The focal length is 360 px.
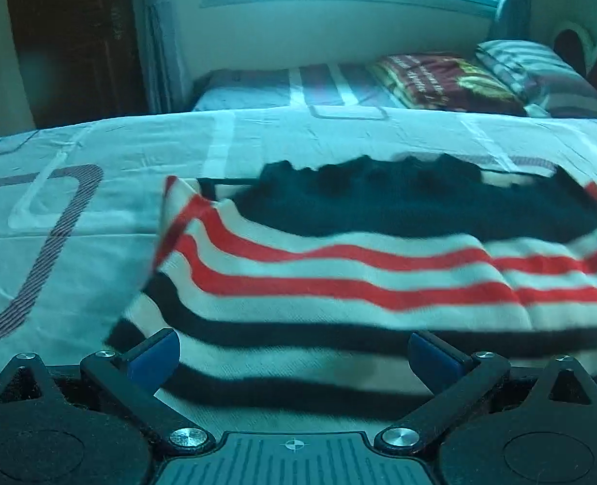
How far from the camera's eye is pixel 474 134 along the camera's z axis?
0.433 m

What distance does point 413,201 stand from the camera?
28.3cm

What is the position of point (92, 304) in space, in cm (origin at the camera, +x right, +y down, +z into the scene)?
(-15.0, 4.5, 23.1)

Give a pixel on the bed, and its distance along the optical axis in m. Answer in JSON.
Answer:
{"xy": [52, 182], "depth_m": 0.354}

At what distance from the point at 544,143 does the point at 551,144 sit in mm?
18

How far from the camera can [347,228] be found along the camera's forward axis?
0.253 metres

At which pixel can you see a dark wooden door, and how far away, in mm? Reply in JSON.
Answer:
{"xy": [68, 18], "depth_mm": 1395}

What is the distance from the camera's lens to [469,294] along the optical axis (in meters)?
0.190

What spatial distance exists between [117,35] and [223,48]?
598mm

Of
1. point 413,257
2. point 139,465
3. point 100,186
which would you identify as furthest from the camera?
point 100,186

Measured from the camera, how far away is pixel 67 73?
1.594m

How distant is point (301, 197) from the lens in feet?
0.956

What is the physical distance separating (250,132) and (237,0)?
153.1 cm

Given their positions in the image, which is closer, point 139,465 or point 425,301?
point 139,465

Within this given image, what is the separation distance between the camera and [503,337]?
0.169 metres

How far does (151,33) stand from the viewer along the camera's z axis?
1.436 m

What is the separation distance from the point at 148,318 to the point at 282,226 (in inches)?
4.86

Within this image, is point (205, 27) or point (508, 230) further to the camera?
point (205, 27)

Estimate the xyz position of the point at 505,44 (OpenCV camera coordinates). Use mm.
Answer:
(1026, -989, 1385)
